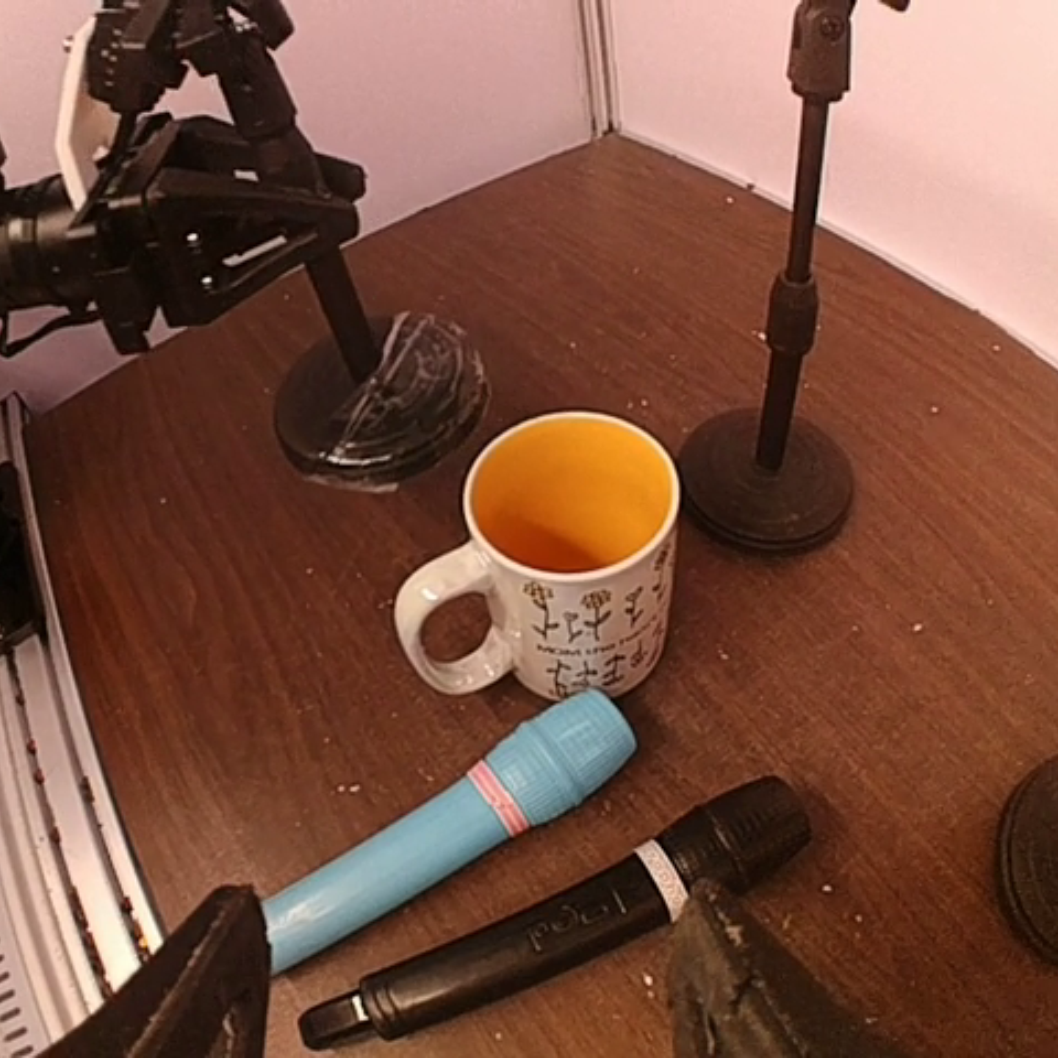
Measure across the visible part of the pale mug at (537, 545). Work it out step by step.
Physical size ≈ 12.9 cm
Edge pixels: (527, 685), (547, 415)
Apparent size = sqrt((547 - 527)^2 + (685 - 415)^2) = 271 px
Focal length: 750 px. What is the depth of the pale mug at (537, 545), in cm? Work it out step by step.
Depth = focal length * physical size / apparent size = 750 * 12.9 / 271 = 35.7 cm
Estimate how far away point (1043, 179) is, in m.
0.394
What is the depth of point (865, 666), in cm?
34.4
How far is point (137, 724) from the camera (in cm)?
39.9
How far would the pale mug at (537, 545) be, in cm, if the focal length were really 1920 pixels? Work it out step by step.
Depth = focal length * physical size / apparent size = 1920 * 12.9 / 271 = 91.4 cm
